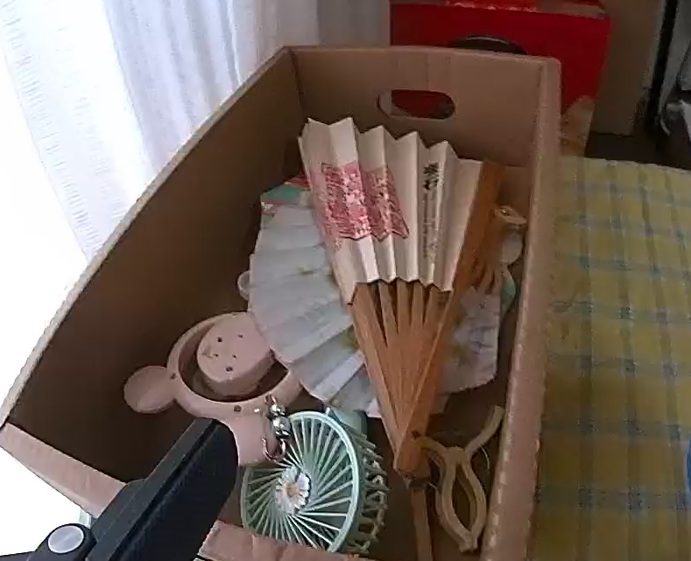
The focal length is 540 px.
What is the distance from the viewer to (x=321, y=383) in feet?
0.967

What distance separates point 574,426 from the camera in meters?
0.289

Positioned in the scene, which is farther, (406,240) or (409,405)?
(406,240)

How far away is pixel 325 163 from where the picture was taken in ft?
1.264

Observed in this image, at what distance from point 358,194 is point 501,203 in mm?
132

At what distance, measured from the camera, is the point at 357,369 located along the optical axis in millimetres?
300

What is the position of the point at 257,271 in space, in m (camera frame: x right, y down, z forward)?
(-0.058, -0.006, 0.349)

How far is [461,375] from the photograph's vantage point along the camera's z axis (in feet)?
0.985

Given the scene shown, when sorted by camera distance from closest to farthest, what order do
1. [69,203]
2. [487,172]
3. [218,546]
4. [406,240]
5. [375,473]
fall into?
[218,546]
[375,473]
[406,240]
[69,203]
[487,172]

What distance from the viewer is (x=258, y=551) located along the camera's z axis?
0.547ft

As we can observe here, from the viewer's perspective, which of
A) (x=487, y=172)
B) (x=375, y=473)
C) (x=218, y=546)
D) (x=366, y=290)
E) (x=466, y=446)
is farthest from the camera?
(x=487, y=172)

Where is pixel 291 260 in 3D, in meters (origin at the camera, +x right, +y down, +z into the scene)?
(-0.036, -0.013, 0.357)

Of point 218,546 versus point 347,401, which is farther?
point 347,401

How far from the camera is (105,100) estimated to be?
1.196ft

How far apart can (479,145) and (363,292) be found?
224mm

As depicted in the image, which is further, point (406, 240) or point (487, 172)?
point (487, 172)

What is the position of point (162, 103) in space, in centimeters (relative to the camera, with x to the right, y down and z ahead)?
(-15.4, -13.9, 40.6)

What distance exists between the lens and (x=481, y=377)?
0.299 meters

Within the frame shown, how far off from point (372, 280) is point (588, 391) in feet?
0.491

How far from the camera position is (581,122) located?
70.1 centimetres

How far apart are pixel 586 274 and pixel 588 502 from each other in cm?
17.7

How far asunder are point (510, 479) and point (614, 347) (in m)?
0.196

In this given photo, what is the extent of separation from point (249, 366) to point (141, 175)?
22.3 cm
